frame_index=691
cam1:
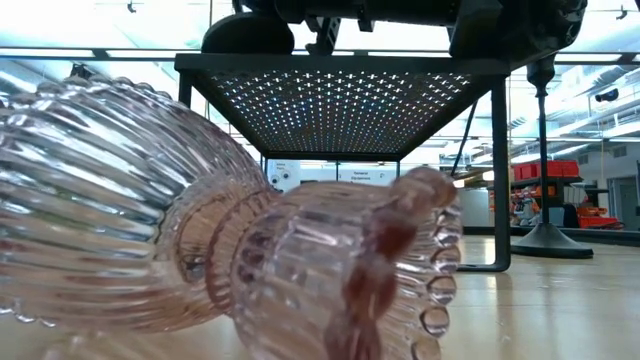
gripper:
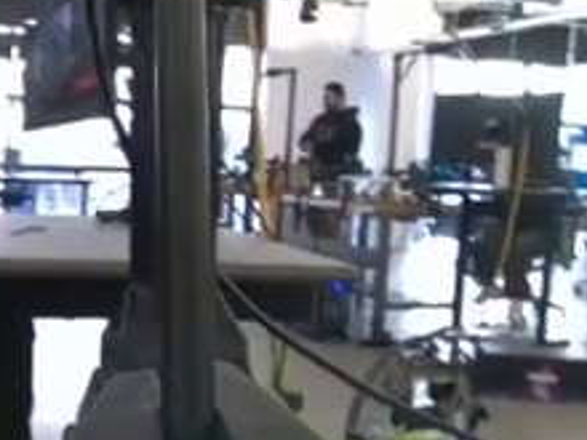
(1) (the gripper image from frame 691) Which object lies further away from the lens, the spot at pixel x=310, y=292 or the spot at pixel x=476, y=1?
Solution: the spot at pixel x=476, y=1
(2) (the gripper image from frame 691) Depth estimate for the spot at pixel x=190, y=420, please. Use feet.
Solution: approx. 0.3 ft
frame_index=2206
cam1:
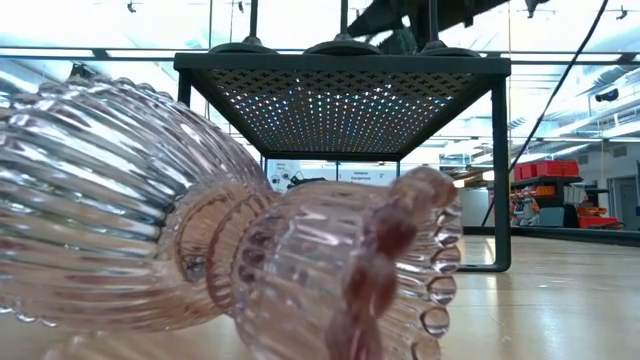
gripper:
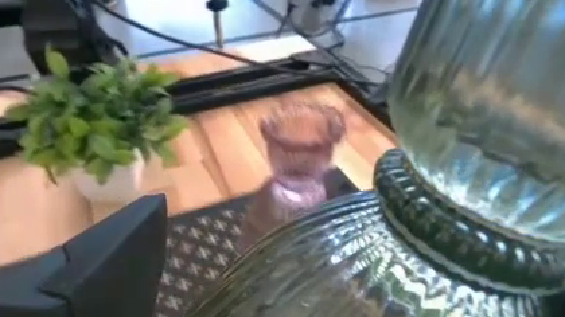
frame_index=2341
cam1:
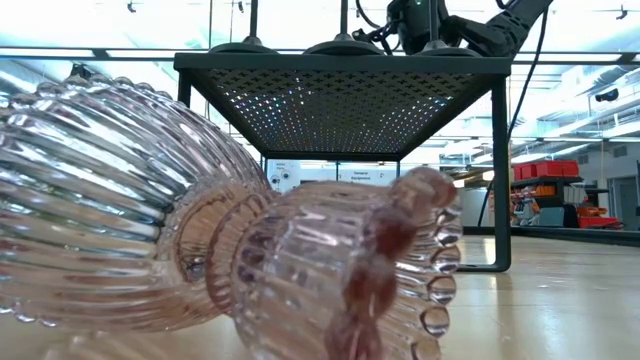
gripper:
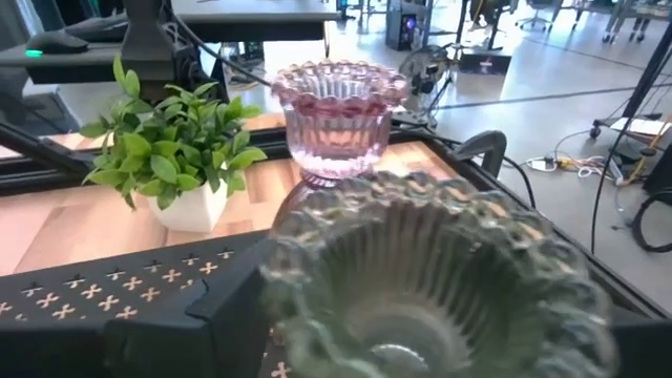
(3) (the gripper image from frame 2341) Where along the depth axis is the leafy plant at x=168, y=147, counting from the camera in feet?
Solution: approx. 0.9 ft
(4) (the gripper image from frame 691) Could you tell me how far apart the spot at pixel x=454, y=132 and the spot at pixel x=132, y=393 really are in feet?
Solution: approx. 15.4 ft
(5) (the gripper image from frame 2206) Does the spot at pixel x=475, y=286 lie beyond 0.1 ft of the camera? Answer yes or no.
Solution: yes
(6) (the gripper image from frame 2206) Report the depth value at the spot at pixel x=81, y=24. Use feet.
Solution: approx. 1.5 ft
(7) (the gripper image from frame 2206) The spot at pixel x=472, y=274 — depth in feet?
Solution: approx. 0.2 ft
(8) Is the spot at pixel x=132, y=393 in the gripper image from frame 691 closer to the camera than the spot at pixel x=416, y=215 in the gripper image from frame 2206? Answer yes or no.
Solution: no
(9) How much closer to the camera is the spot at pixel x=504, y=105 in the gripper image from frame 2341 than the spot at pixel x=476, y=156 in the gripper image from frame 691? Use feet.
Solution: 5.7 ft
